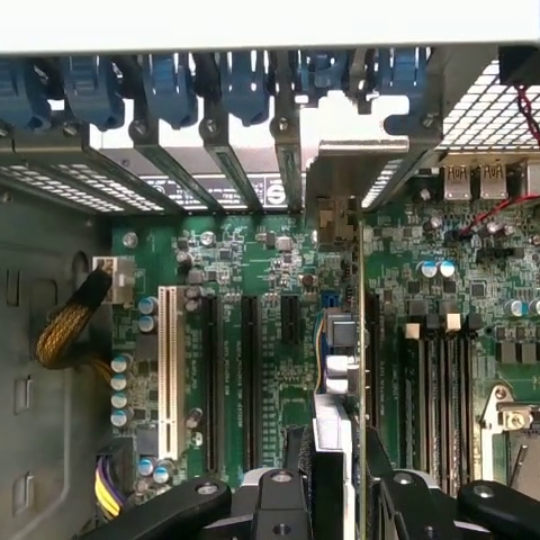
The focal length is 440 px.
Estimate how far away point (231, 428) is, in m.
0.23
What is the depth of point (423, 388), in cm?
22.2
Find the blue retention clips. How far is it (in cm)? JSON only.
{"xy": [169, 84], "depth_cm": 11.1}
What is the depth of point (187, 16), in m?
0.08
